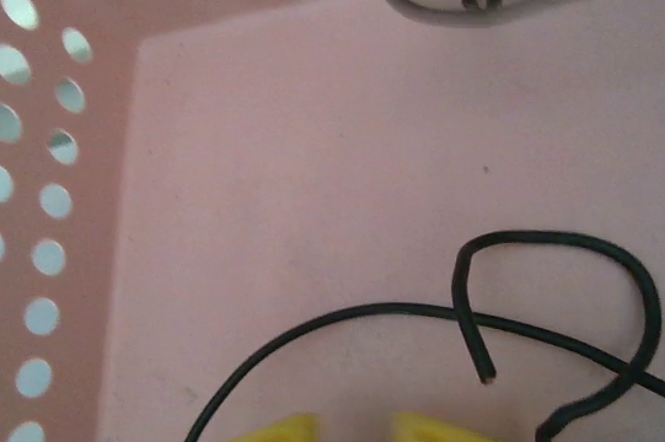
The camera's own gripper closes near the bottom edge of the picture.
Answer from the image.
Q: Quick check: fingertips to the pink basket at (76, 332), along the approach axis, how far?
A: 3.9cm
Q: The pink basket at (76, 332) is on the left or the right of the end effector?
A: left
